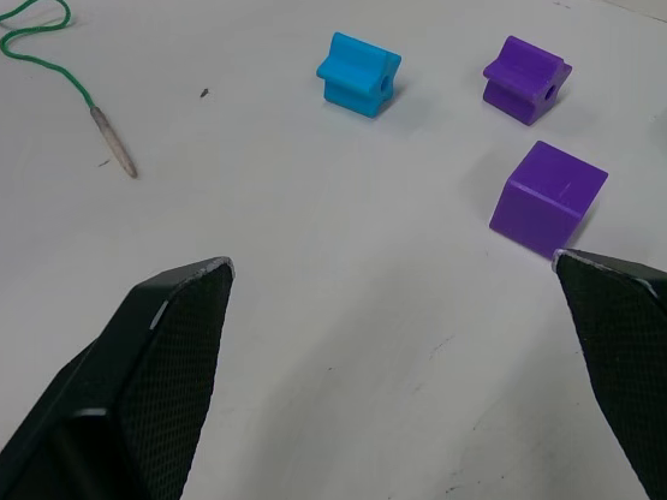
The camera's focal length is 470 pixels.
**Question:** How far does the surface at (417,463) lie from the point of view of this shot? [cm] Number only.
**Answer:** 14.0

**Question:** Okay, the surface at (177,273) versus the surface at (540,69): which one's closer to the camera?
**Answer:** surface at (177,273)

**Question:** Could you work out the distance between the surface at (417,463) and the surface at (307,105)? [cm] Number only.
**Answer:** 17.4

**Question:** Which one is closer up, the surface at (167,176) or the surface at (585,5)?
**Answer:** surface at (167,176)

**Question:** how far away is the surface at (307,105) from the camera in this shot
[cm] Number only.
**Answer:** 23.9

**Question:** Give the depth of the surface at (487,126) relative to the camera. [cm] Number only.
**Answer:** 22.9

